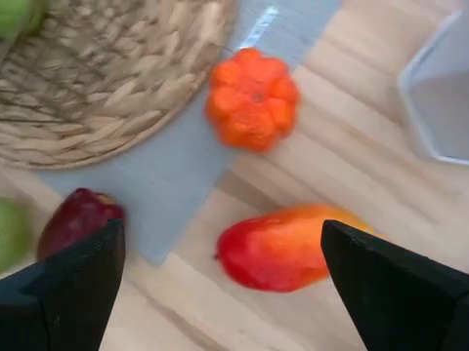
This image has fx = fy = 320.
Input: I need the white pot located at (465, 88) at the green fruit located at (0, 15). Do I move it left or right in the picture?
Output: Left
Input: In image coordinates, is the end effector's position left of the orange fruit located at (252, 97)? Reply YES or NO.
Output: YES
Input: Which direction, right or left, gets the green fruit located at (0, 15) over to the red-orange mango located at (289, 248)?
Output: Right
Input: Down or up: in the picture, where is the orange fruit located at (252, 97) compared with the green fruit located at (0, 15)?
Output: Down
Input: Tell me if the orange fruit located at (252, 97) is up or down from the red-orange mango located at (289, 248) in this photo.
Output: Up
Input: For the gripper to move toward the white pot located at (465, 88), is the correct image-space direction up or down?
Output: Up
